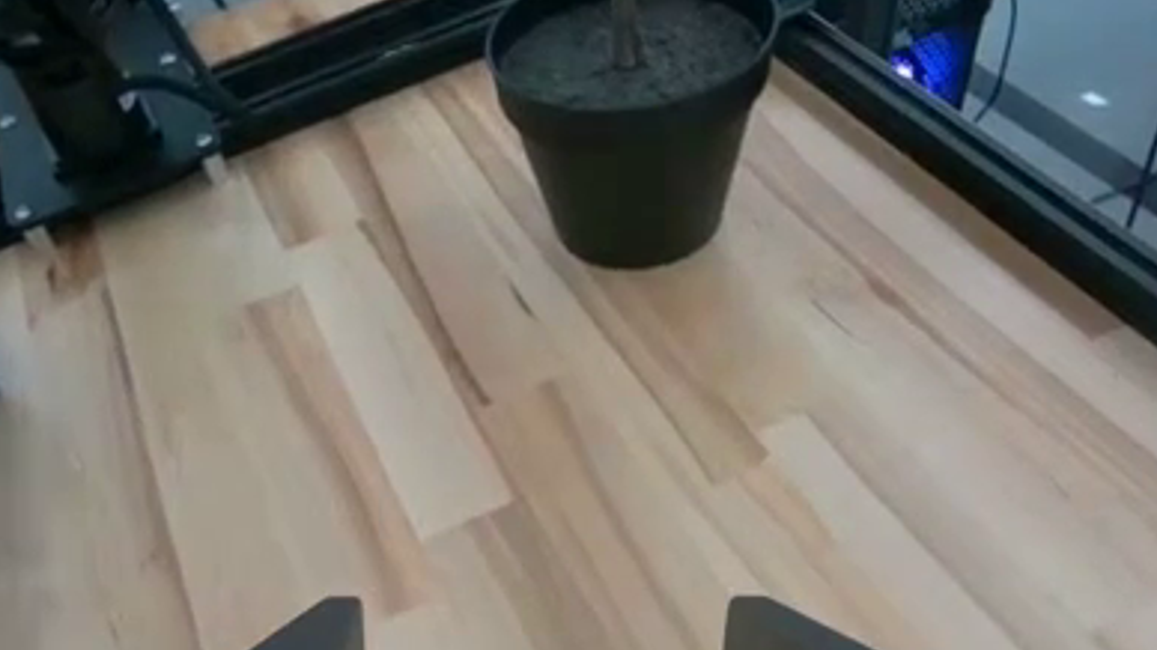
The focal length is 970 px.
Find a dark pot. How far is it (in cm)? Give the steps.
Location: (636, 162)
Edge pixels: (505, 111), (746, 111)
Size in pixels = 746 − 505 = 241 px
True size ≈ 9.7 cm
Depth = focal length × true size ÷ size in pixels = 970 × 9.7 ÷ 241 = 39.0 cm
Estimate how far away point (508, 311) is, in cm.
45.0
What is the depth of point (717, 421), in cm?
39.1
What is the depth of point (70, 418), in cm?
46.0
